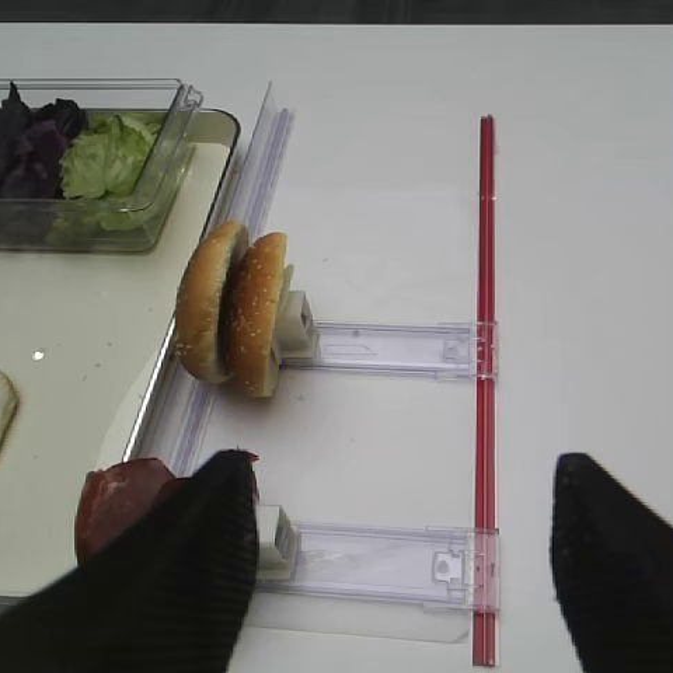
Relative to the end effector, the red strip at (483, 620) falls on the right.
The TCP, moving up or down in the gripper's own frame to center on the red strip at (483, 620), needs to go 18 centimeters down.
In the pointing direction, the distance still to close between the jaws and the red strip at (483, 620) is 15 centimeters.
